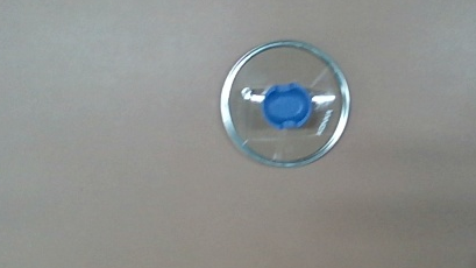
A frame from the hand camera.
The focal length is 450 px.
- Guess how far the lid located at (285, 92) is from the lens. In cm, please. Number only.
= 56.3
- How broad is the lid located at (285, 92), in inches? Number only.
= 6.9
